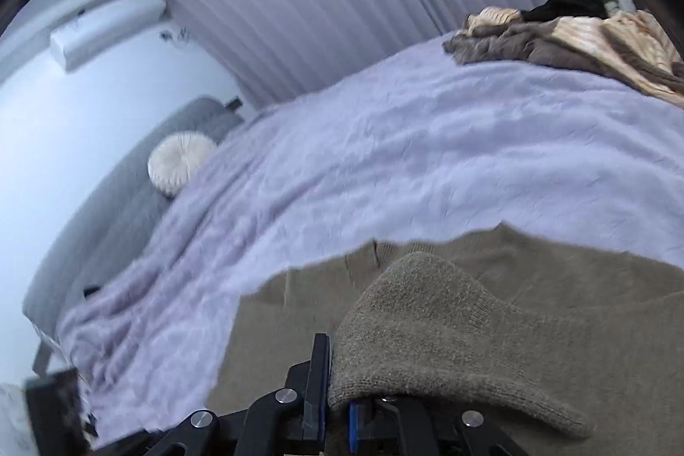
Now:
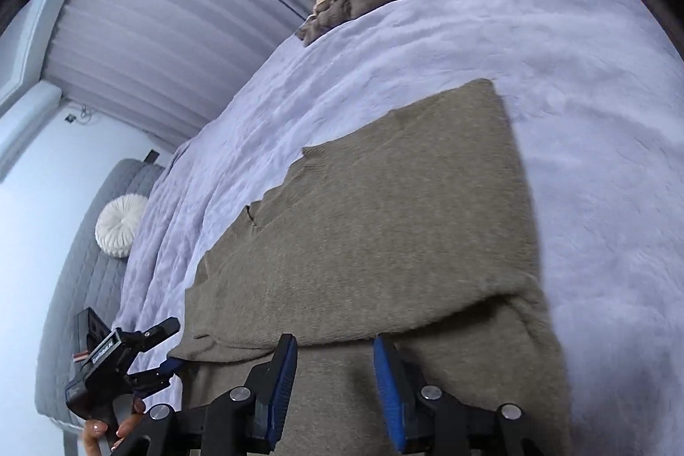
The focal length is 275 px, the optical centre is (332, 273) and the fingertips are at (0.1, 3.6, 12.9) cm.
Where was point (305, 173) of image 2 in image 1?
[500, 261]
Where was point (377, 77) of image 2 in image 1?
[605, 183]
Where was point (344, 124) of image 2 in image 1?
[554, 219]
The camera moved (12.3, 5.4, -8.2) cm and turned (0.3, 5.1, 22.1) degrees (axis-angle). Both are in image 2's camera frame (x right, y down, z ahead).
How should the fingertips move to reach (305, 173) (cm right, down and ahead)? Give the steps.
Same point in image 1: (500, 261)
Lens distortion: too large to triangulate
Depth by eye ≈ 27.2 cm
Right of the camera ≈ -2.8 cm
Down from the camera ≈ -10.5 cm
Offset = (right, down, depth) - fingertips = (-2.8, -10.5, 27.2) - (0.1, 3.6, 12.9) = (-2.9, -14.1, 14.3) cm
Between the fingers? no
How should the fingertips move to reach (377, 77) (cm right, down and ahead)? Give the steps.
Same point in image 1: (605, 183)
Lens distortion: too large to triangulate
Depth by eye ≈ 23.2 cm
Right of the camera ≈ 4.7 cm
Down from the camera ≈ -20.6 cm
Offset = (right, down, depth) - fingertips = (4.7, -20.6, 23.2) - (0.1, 3.6, 12.9) = (4.6, -24.2, 10.3) cm
Between the fingers? no
